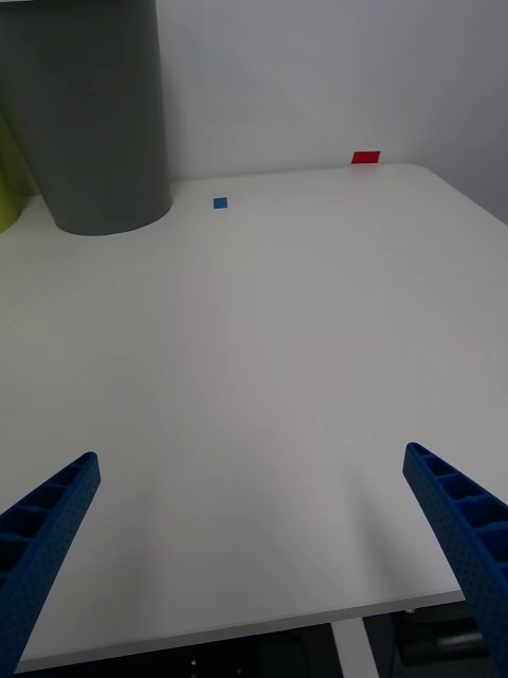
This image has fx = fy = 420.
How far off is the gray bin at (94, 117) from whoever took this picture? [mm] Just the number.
389
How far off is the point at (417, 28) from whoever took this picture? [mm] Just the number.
502
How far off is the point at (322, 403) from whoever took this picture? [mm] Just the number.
270
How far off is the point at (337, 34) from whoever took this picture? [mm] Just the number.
495
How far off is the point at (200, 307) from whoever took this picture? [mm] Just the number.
358
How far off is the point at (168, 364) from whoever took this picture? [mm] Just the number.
305
